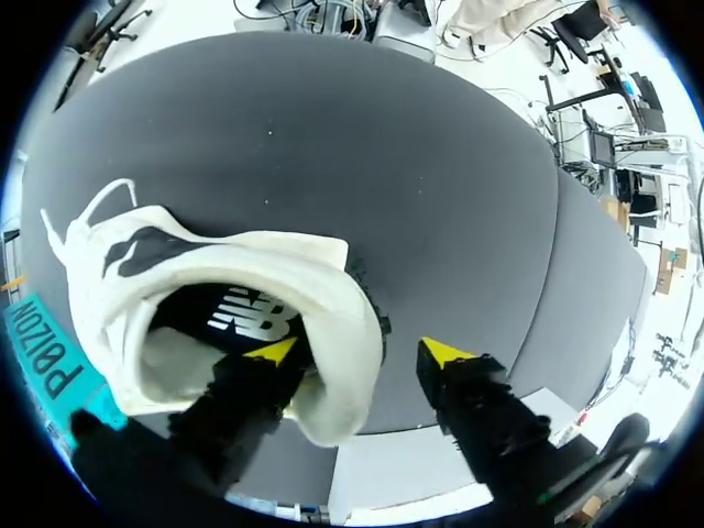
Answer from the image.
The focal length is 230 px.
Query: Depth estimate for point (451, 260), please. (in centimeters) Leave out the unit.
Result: 18.5
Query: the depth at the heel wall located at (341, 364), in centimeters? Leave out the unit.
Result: 8.5
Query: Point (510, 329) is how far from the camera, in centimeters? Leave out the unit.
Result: 21.5
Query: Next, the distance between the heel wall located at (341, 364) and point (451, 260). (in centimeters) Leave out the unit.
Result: 13.7
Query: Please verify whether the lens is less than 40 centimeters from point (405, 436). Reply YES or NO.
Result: YES
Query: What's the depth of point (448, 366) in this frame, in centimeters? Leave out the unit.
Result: 7.7
